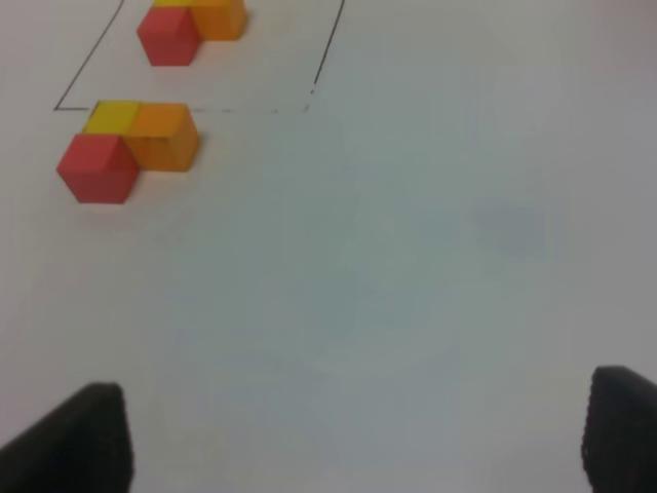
left/right distance from the fingertips to the red block @ x=99, y=169
(in cm) Digits only. Positive means right.

-16.8

Determine how far the end effector tips are from the orange block @ x=162, y=136. (in cm) Digits only.

41.0

If we only count the gripper's forward direction, how far is the red block @ x=99, y=169 from the fingertips in cm? Digits only.

37.1

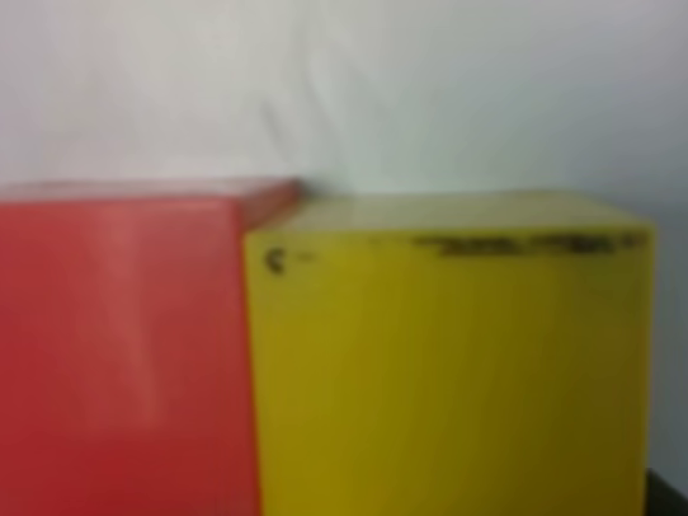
left/right distance from the fingertips to the red block @ x=109, y=441
(in cm) Digits only. Use signs: + is right.

-2.9

Determine how far the end effector tips are from the yellow block @ x=451, y=343. (in cm) Digits only.

5.5

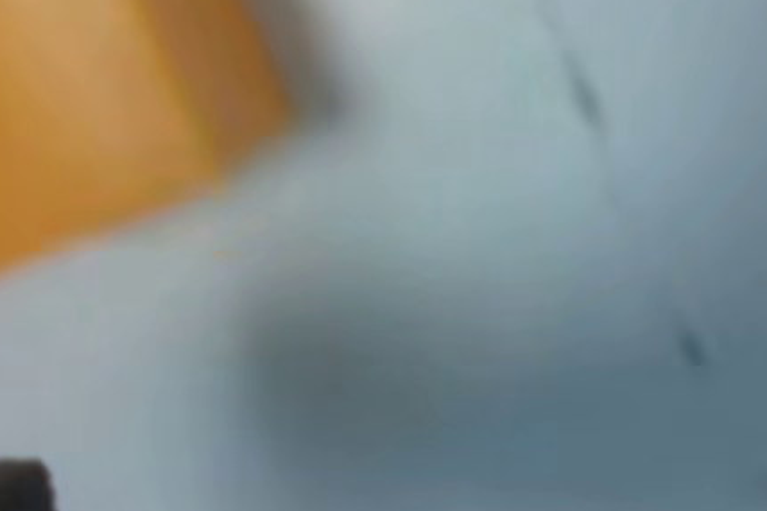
left/right distance from the fingertips to the orange block
(in cm) Digits only. Positive means right.

-4.5

